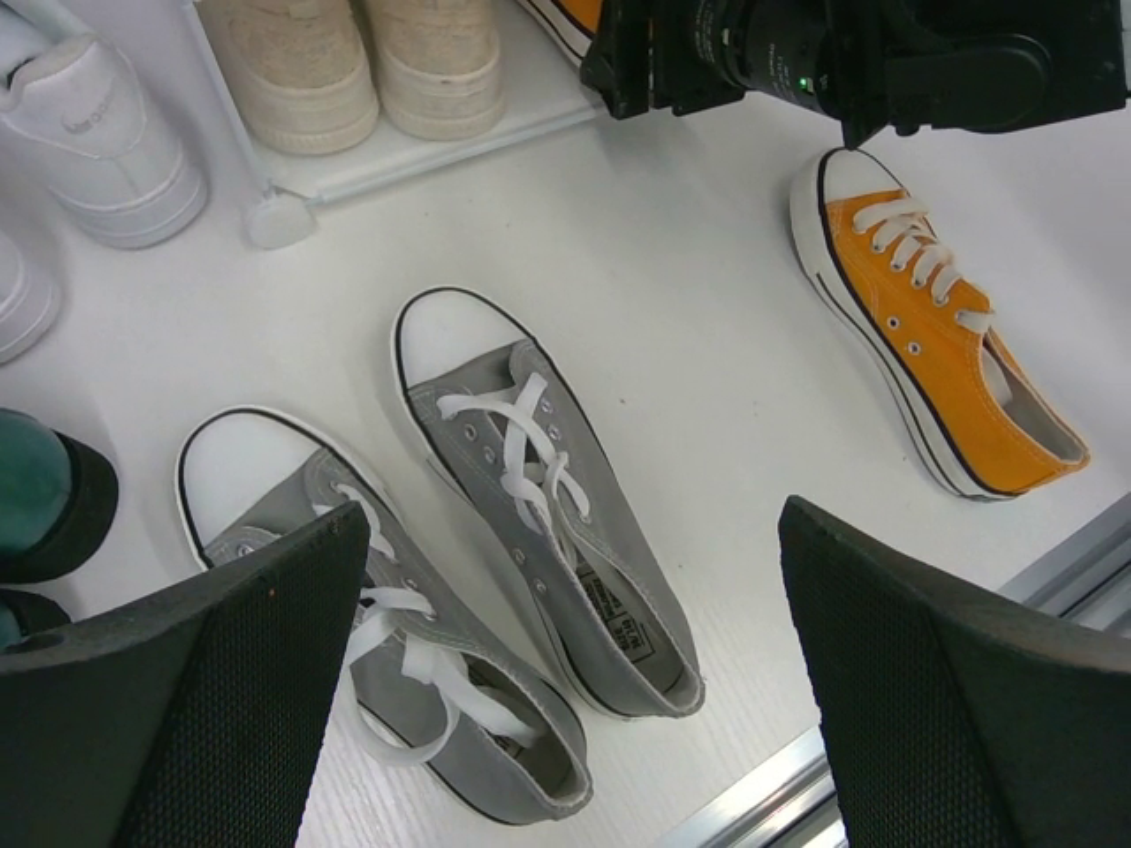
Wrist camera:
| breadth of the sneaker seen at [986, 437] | 2.8 inches |
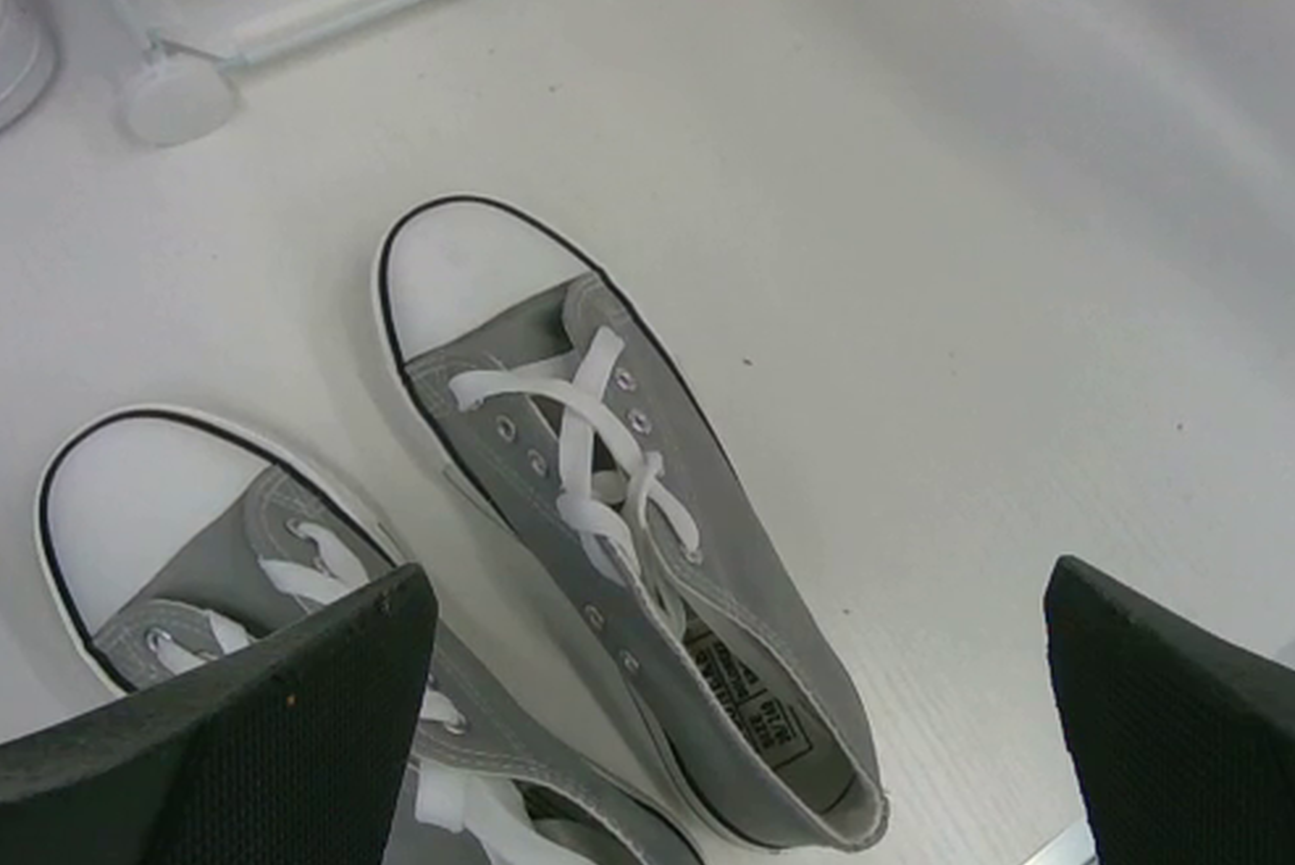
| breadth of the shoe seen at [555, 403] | 2.5 inches |
